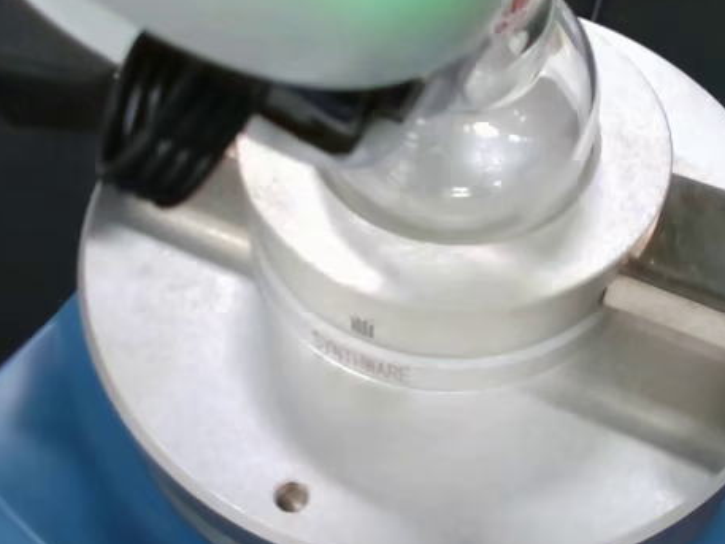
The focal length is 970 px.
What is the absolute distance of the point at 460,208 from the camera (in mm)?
156

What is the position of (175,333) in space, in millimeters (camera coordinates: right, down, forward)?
(-35, 12, 182)

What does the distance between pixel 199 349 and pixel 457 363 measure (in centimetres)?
4.8

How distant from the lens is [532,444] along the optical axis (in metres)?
0.17

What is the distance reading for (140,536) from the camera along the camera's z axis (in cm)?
19.2

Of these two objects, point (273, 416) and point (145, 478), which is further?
point (145, 478)

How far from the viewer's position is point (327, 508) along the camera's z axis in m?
0.16

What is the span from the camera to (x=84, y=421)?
0.21 meters

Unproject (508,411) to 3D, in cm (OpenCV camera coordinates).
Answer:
(2.6, 2.5, 17.1)

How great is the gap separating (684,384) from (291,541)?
0.07 meters

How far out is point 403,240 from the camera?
0.16m

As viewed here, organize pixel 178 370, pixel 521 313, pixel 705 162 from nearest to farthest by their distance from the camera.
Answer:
pixel 521 313
pixel 178 370
pixel 705 162

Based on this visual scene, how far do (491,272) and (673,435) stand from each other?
0.04 meters

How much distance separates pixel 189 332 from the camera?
0.596ft

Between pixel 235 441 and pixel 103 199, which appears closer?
pixel 235 441

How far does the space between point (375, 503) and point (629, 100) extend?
86 millimetres

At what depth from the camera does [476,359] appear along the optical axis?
0.17 metres

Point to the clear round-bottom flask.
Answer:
(486, 129)
